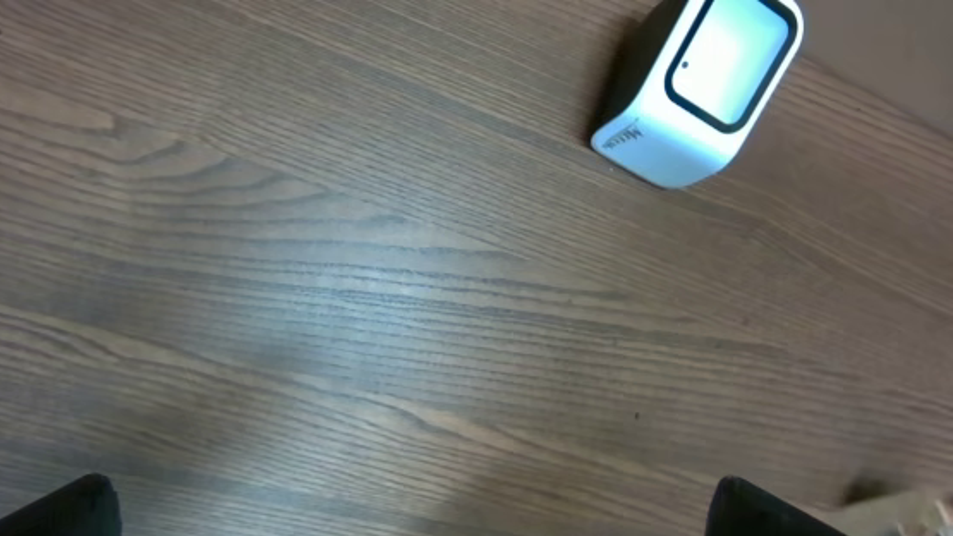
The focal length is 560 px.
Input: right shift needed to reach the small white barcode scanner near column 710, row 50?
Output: Yes
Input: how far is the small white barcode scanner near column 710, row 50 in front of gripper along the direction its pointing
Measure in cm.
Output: 33.1
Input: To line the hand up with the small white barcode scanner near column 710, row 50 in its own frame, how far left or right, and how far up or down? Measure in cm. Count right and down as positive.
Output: (19.9, -6.6)
